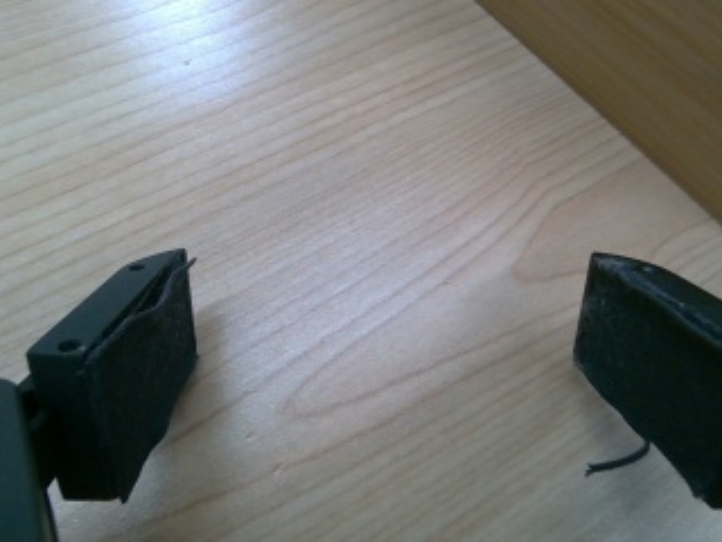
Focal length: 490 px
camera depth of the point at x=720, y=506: 6.9 cm
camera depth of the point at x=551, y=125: 14.4 cm
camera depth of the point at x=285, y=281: 11.7 cm
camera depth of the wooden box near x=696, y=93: 12.2 cm
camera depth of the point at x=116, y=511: 9.4 cm
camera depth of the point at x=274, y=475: 9.9 cm
